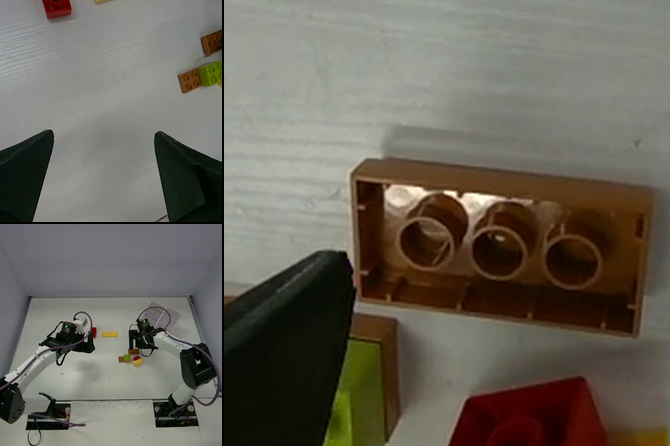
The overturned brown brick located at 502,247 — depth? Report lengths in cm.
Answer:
17.9
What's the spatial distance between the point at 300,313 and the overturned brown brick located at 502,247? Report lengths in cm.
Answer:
6.0
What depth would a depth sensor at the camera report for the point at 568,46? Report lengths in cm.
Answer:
16.1
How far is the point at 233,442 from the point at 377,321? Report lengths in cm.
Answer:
9.6
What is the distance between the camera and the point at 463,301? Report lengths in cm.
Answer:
18.1
